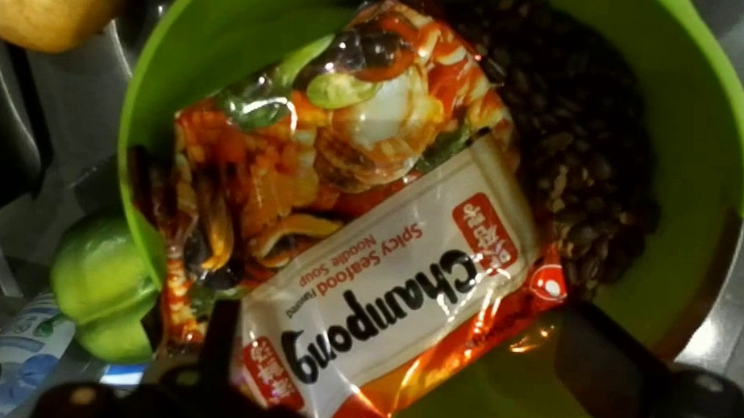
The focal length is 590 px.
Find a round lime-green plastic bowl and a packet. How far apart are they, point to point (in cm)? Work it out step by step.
Round lime-green plastic bowl: at (242, 15), depth ≈ 19.8 cm
Packet: at (342, 215), depth ≈ 19.9 cm
Offset in the image plane ≈ 7.5 cm
Depth offset = 19.9 − 19.8 = 0.1 cm
Distance = √(offset in the image plane² + depth offset²) = √(7.5² + 0.1²) = 7.5 cm
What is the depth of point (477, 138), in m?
0.20
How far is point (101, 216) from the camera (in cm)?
27.5
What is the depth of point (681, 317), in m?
0.17
